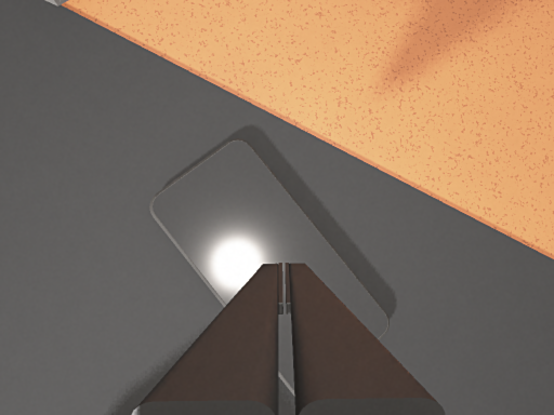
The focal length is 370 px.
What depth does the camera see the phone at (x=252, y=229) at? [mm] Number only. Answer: 214
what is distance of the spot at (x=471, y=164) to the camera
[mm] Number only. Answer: 250
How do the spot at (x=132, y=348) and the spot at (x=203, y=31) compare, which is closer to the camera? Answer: spot at (x=132, y=348)
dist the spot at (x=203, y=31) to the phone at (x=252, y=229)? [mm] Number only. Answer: 133
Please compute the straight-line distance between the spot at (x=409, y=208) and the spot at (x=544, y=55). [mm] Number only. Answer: 161
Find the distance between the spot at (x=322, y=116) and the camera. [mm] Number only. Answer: 241
